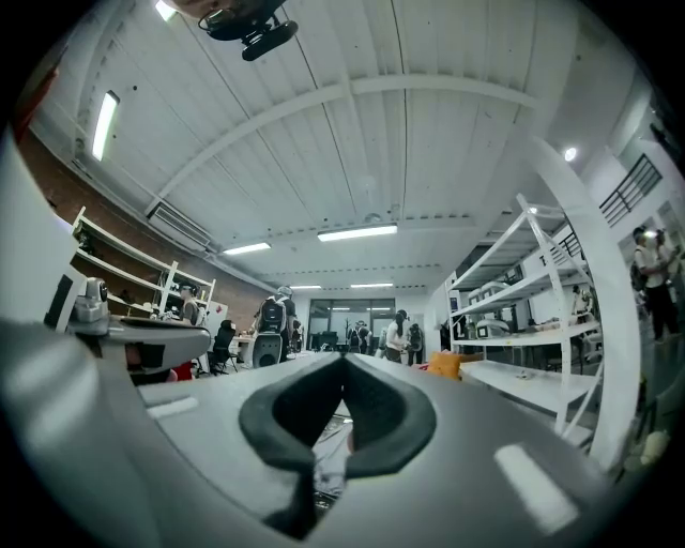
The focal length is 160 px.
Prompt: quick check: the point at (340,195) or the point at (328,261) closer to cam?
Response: The point at (340,195) is the nearer one.

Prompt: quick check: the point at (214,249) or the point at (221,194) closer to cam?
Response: The point at (221,194) is the nearer one.

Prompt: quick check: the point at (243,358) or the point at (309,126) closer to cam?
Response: The point at (309,126) is the nearer one.

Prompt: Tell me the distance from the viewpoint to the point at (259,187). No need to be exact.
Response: Somewhere near 202 centimeters.

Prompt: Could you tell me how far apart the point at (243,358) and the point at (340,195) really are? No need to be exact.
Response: Roughly 512 centimeters in a straight line.

